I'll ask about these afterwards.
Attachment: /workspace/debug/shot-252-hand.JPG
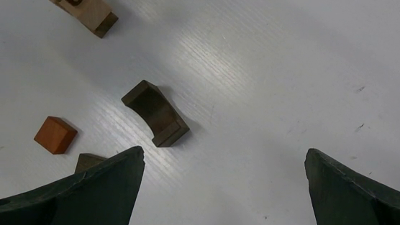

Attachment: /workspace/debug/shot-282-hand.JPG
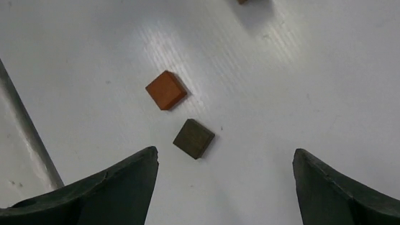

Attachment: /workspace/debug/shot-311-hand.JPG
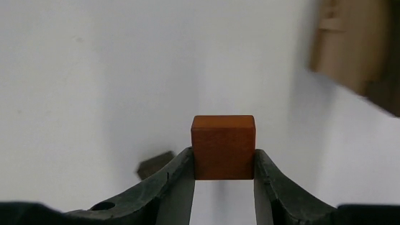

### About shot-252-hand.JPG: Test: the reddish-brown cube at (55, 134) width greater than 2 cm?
yes

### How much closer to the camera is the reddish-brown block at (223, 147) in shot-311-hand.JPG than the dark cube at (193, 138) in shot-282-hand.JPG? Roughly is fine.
15 cm

